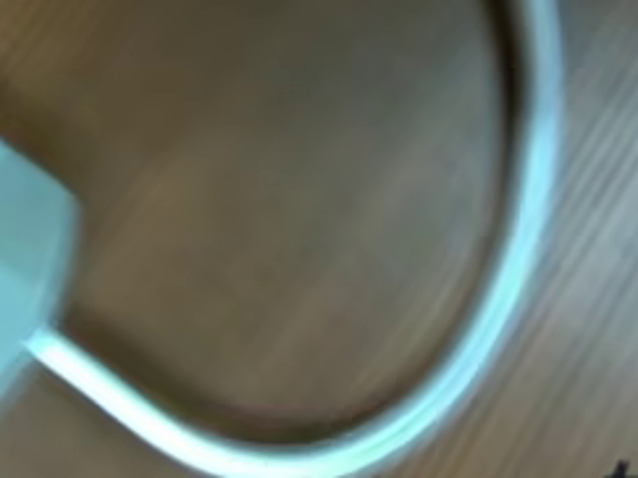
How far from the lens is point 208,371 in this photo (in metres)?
0.22

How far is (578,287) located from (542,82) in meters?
0.06

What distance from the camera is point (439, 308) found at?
24.3cm

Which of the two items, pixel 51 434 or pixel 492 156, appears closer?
pixel 51 434

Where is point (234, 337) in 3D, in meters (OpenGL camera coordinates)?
(-0.022, -0.026, -0.223)

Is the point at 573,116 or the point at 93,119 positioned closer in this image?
the point at 93,119

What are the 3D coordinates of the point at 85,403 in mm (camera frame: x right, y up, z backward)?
(-59, -41, -209)

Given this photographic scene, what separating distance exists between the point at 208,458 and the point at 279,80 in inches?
3.87

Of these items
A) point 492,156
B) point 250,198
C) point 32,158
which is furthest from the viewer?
point 492,156

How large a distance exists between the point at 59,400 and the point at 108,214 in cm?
4.8

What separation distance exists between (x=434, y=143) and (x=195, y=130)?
0.07 m

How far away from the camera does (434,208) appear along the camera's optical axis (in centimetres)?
24.1

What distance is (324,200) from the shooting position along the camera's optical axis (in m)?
0.23

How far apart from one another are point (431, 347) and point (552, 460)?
0.05 meters

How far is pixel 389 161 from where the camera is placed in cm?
23.6

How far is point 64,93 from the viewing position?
0.20 metres

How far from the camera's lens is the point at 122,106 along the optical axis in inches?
8.25

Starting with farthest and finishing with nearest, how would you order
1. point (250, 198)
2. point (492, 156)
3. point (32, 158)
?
point (492, 156) → point (250, 198) → point (32, 158)

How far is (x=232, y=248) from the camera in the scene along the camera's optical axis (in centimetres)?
22.1

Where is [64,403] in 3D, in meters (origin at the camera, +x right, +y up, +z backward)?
(-0.064, -0.041, -0.207)

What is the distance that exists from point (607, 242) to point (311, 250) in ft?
0.30

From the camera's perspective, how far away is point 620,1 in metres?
0.26
